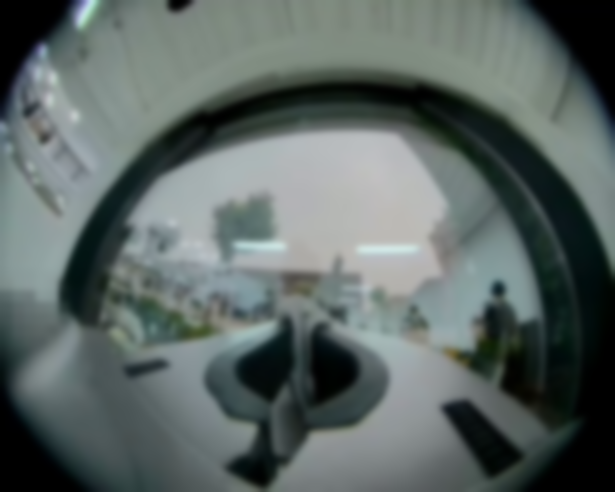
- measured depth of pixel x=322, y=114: 80.4 cm
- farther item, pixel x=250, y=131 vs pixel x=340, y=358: pixel x=250, y=131
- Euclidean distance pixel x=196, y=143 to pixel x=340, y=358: 143.0 cm
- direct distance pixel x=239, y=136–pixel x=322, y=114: 62.3 cm
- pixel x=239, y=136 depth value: 86.9 cm
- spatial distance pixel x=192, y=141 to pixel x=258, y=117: 53.5 cm
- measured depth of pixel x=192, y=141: 78.0 cm
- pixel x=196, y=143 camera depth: 82.2 cm
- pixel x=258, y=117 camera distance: 85.0 cm
